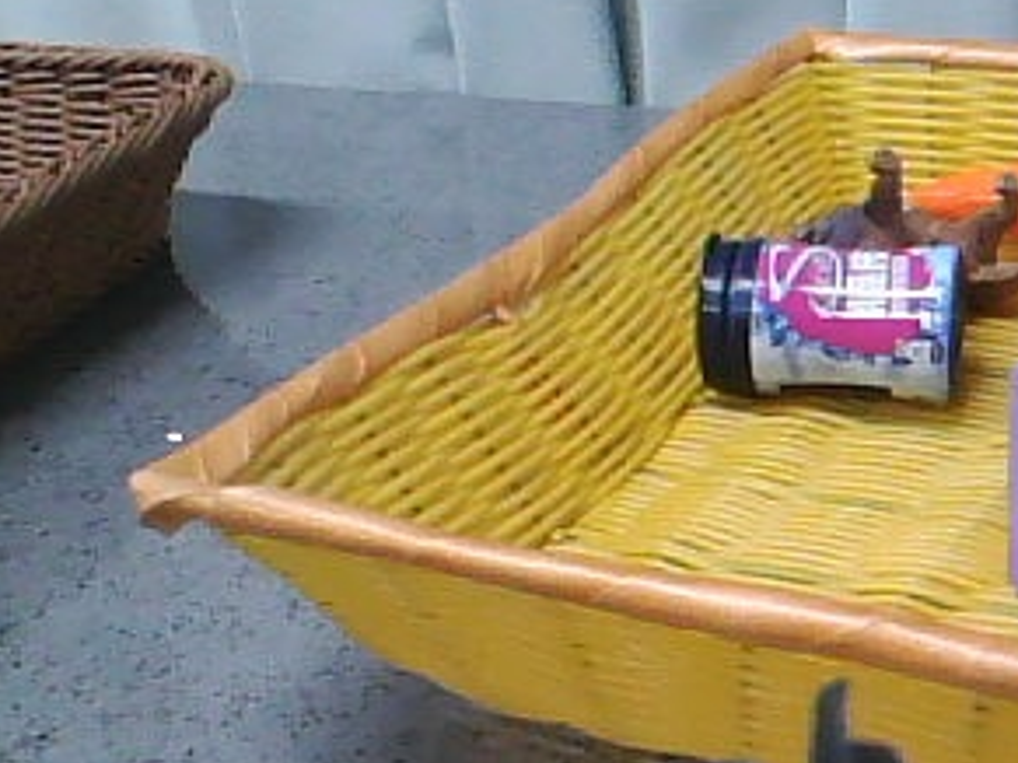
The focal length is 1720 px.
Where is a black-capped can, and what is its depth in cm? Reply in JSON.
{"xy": [799, 316], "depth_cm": 50.8}
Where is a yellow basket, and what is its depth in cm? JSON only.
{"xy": [512, 491], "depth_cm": 45.3}
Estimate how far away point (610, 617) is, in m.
0.328
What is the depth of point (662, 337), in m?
0.534
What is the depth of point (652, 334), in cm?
52.9
